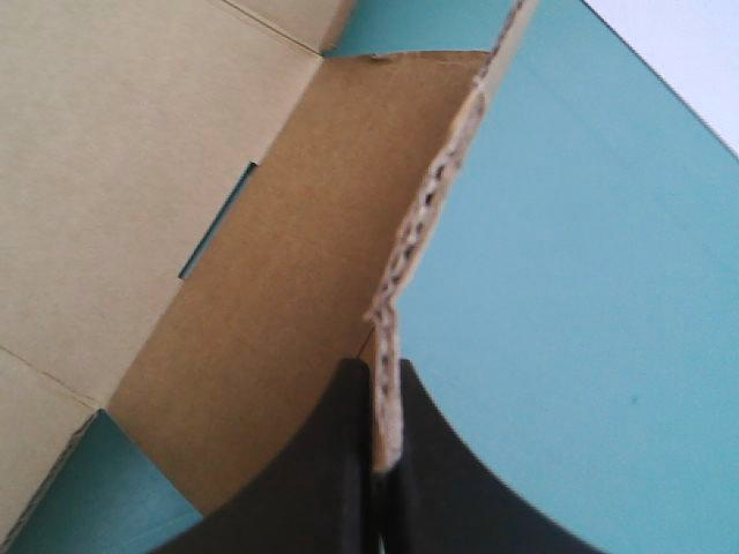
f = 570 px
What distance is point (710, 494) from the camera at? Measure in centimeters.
27.4 centimeters.
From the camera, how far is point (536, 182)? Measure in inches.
11.1 inches.
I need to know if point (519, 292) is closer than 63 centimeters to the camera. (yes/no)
Yes.
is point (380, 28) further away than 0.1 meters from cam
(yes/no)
Yes.
